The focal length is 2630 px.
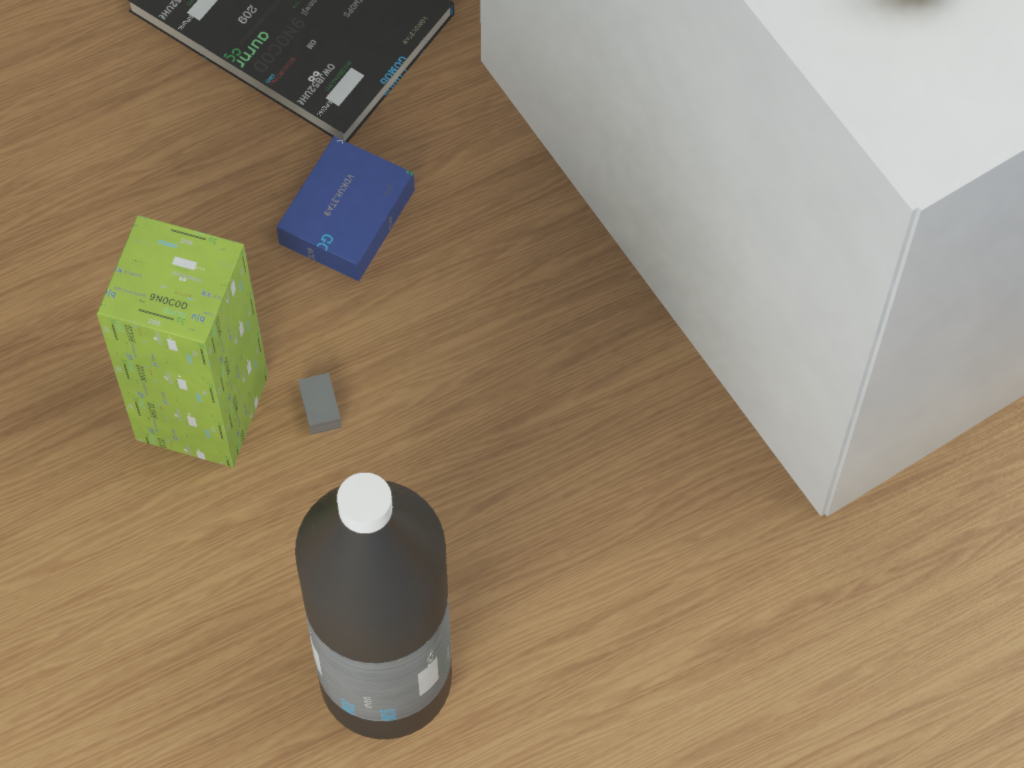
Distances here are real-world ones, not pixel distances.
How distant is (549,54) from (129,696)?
1.697ft

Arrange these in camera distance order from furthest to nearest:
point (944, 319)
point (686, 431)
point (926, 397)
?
point (686, 431), point (926, 397), point (944, 319)

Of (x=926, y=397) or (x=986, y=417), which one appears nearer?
(x=926, y=397)

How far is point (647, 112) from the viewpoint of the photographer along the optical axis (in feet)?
5.519

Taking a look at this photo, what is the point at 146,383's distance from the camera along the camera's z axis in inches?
67.43

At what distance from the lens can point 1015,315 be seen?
1659 millimetres

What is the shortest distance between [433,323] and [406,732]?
302 mm

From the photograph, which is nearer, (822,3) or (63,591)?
(822,3)

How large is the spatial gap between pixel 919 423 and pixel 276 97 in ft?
1.754

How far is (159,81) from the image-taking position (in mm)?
1933

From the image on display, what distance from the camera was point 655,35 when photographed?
1.599m

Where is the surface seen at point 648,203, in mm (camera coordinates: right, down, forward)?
(92, -122, 1773)

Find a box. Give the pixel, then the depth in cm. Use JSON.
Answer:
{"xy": [346, 208], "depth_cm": 185.9}

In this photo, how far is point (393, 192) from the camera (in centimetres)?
186.5

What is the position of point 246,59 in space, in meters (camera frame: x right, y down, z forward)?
(-0.194, -0.237, 1.922)

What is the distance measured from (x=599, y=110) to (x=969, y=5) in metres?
0.369

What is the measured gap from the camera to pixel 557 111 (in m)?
1.844

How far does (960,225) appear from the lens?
57.22 inches
